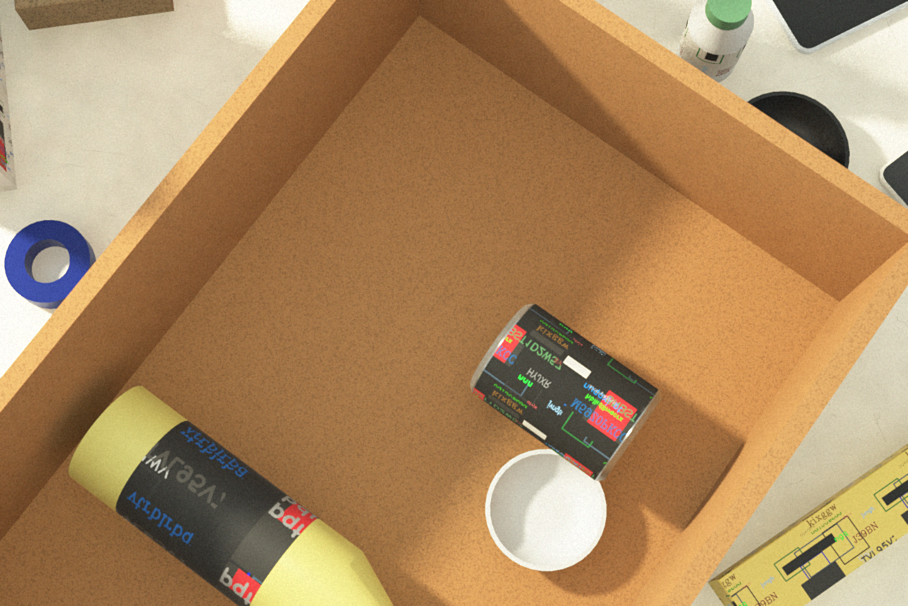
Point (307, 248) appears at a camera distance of 103.4 centimetres.
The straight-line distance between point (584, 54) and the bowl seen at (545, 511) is 31.0 centimetres.
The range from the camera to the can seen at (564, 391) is 92.8 centimetres.
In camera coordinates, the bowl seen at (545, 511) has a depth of 98.7 centimetres.
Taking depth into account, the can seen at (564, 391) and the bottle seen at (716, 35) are 27.6 centimetres apart.
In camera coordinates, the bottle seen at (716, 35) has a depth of 99.7 centimetres.
